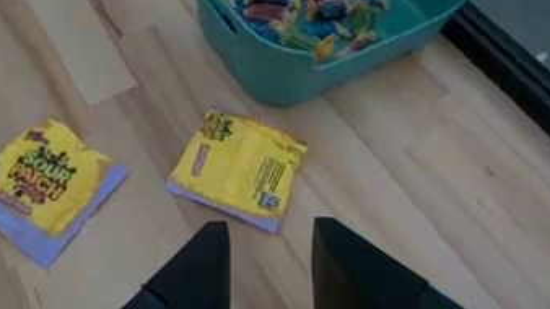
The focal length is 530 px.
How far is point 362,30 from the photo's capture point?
440mm

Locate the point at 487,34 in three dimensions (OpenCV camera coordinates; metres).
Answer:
(0.170, -0.097, 0.450)

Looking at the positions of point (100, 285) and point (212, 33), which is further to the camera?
point (212, 33)

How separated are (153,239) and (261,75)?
13.3 centimetres

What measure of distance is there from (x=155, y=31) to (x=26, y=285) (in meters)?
0.223

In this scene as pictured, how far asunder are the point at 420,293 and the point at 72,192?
296 mm

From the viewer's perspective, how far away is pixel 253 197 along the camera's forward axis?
35.0cm

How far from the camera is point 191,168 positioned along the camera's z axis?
358 millimetres

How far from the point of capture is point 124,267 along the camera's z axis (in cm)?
32.1

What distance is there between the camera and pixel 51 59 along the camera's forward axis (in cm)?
39.4

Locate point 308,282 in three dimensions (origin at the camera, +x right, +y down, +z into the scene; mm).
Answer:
(20, 80, 336)

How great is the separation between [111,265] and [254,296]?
91mm

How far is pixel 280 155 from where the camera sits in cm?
36.3

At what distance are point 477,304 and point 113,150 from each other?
257 mm

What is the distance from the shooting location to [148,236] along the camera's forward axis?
33.3 cm

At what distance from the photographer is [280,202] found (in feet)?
1.152

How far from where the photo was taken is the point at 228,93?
40.3cm

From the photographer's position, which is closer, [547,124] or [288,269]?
[288,269]

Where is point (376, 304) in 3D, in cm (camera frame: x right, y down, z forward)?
(1.3, 2.0, 7.1)

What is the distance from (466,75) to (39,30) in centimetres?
34.7

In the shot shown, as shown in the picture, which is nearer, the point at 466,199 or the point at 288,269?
the point at 288,269

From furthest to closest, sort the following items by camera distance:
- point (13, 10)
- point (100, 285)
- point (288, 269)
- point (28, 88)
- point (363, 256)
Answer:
point (13, 10)
point (28, 88)
point (288, 269)
point (100, 285)
point (363, 256)

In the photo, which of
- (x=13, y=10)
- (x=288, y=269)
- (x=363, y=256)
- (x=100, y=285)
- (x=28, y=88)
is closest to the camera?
(x=363, y=256)
